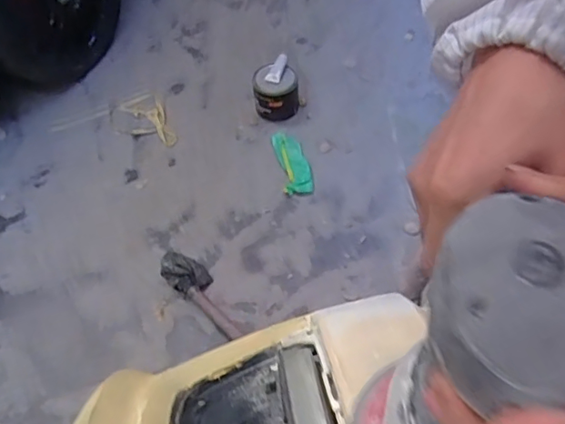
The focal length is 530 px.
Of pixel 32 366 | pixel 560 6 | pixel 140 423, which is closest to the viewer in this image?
pixel 560 6

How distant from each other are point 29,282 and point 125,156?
50.6 cm

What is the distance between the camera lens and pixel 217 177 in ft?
5.72

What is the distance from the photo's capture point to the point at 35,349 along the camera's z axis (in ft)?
4.68

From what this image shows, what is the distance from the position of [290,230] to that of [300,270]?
0.14m

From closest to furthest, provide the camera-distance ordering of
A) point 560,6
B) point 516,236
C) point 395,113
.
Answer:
point 516,236
point 560,6
point 395,113

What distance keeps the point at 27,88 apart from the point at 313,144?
1.03 m

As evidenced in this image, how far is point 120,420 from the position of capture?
41.6cm

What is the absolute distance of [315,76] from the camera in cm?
196.7

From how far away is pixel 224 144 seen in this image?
1.83 meters

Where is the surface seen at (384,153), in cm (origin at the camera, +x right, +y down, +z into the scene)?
(33.7, -19.4, 176.0)

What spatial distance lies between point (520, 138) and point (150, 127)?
1.73 meters

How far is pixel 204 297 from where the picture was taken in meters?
1.46

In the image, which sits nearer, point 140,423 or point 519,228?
point 519,228

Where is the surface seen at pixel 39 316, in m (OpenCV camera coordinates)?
(-0.669, 0.287, 1.483)

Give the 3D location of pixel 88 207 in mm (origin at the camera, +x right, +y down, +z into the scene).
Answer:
(-610, -13, 1692)

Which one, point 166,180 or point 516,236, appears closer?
point 516,236

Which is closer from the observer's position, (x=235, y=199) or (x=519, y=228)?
(x=519, y=228)

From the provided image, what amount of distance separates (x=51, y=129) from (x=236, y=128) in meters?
0.67

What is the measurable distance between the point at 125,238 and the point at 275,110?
65.1 cm

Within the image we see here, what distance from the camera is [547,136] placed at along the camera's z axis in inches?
10.28

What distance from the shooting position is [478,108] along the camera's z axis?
276 mm

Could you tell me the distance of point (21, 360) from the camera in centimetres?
140.6
